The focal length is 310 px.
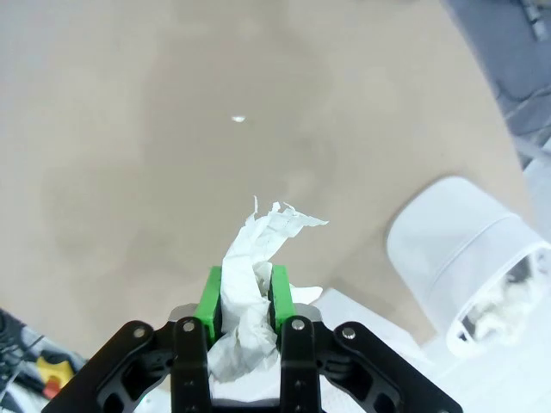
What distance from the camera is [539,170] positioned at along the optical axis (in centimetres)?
131.1

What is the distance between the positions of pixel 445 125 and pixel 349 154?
10.8cm

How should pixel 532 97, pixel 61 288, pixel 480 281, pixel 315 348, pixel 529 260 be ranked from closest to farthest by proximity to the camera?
pixel 315 348
pixel 480 281
pixel 529 260
pixel 61 288
pixel 532 97

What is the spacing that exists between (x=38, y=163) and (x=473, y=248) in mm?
376

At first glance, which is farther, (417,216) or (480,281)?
(417,216)

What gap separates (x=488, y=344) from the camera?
0.827 ft

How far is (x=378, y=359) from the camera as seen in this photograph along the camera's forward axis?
86 millimetres

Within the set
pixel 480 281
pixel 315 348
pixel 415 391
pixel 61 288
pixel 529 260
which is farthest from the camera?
pixel 61 288

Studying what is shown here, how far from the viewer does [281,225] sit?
163 mm

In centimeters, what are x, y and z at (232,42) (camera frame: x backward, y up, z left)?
(-20.9, 12.8, 3.2)

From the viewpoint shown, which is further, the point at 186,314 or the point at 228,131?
the point at 228,131

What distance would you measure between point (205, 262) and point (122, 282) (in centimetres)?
9.5

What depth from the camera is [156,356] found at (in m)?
0.095

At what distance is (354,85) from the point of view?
241 mm

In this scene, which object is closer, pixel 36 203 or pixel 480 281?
pixel 480 281

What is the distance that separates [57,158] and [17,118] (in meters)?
0.057

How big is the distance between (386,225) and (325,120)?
13.6cm

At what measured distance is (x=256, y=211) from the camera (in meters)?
0.282

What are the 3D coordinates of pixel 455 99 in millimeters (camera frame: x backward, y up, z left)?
(-259, 112, -177)

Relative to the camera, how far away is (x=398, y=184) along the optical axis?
296 mm

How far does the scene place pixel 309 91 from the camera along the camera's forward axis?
0.238 meters

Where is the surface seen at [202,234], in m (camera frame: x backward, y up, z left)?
(-0.288, -0.019, 0.068)

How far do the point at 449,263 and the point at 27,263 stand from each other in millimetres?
419
